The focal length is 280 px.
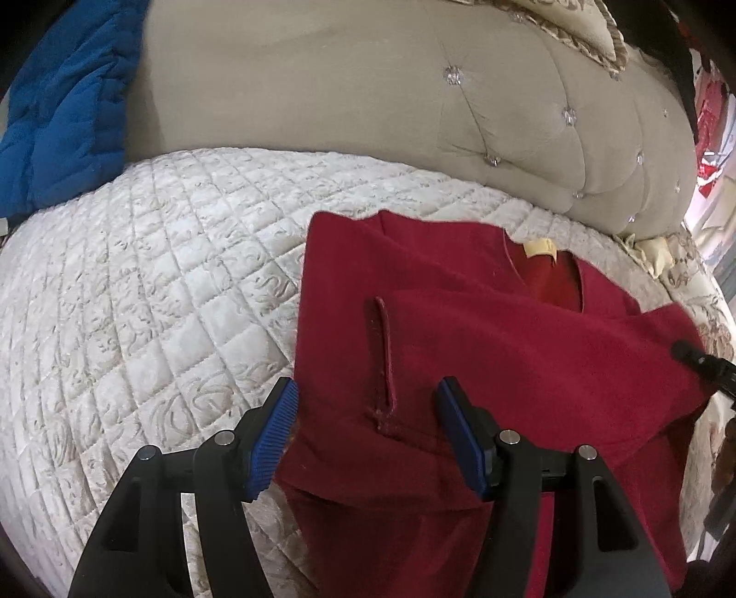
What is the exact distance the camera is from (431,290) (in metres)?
0.149

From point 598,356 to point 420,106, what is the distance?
0.304 meters

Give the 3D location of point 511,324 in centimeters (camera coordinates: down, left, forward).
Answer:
(0.9, -7.9, 14.1)

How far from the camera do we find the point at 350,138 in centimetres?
30.0

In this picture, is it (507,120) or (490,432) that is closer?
(490,432)

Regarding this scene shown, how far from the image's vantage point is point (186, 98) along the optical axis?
0.817 ft

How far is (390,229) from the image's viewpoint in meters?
0.187

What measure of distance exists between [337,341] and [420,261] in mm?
67

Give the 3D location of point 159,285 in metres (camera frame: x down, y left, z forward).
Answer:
(-0.016, 0.148, 0.160)

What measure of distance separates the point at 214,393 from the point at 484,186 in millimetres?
359

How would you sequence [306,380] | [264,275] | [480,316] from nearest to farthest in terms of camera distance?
[306,380] < [480,316] < [264,275]

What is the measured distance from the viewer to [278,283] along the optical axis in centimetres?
17.6

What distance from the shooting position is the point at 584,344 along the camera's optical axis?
14.0cm

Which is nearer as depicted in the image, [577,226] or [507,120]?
[507,120]

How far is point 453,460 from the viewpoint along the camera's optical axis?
102mm

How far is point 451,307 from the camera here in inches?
5.58

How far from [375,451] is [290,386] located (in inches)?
1.71

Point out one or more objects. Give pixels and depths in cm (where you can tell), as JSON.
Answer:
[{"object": "blue quilted blanket", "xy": [60, 115]}, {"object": "dark red garment", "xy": [506, 368], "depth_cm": 12.4}, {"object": "tufted beige headboard", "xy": [368, 92], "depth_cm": 25.5}, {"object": "yellow neck label", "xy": [540, 248], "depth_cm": 21.6}, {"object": "quilted white bedspread", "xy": [138, 299], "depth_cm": 15.0}]
